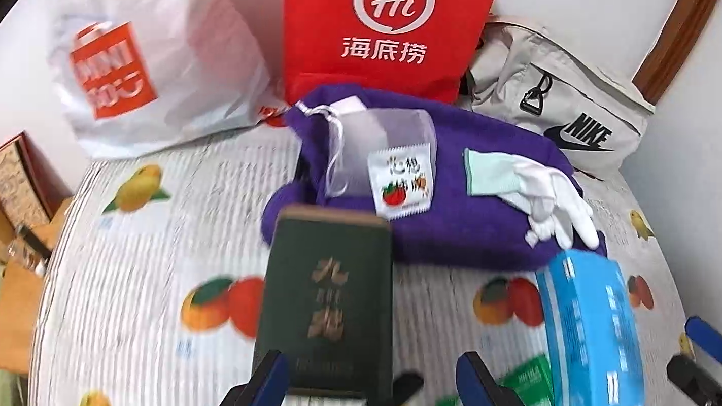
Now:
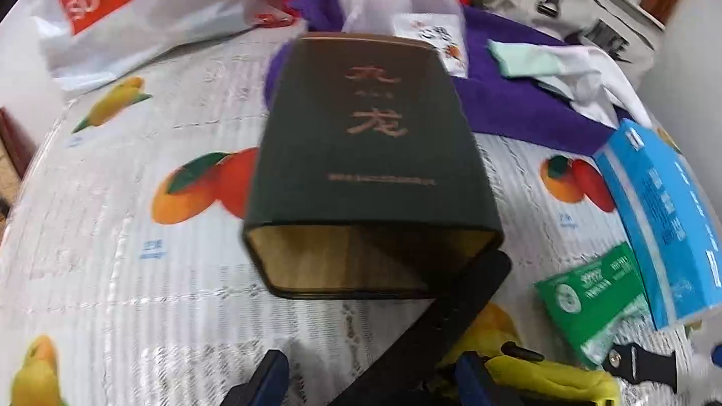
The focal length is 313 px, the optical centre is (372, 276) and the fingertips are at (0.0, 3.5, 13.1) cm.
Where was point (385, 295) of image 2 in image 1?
[335, 396]
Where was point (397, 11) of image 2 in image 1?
[374, 149]
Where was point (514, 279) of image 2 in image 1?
[427, 391]
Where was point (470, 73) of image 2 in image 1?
[433, 202]
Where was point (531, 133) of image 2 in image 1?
[478, 257]
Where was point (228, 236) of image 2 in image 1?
[238, 349]
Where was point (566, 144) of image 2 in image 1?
[511, 264]
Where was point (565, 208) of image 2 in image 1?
[488, 330]
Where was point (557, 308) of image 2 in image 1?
out of view
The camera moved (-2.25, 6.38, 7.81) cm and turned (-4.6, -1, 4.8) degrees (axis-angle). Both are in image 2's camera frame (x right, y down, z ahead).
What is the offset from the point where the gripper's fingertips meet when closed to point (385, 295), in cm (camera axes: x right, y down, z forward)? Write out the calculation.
In image 1: (335, 396)
Lens distortion: too large to triangulate
Depth by eye: about 13.7 cm
Right of the camera = (x - centre x) * depth / focal length = (385 - 372) * 13.7 / 313 = 0.6 cm
Down from the camera = (y - centre y) * depth / focal length = (295 - 276) * 13.7 / 313 = 0.8 cm
From the fingertips = (right, down, depth) - fingertips = (0.6, 0.8, 13.7) - (0.0, 3.5, 13.1) = (0.6, -2.7, 0.6) cm
Is that point where the fingertips would close? no
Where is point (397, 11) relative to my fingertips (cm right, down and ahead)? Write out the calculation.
In image 1: (374, 149)
Lens distortion: too large to triangulate
Depth by eye: about 16.4 cm
Right of the camera: about 1.8 cm
Down from the camera: about -19.1 cm
From the fingertips = (right, down, depth) - fingertips = (1.8, -19.1, 16.4) - (0.0, 3.5, 13.1) = (1.8, -22.6, 3.3) cm
Is that point where the fingertips would close? no
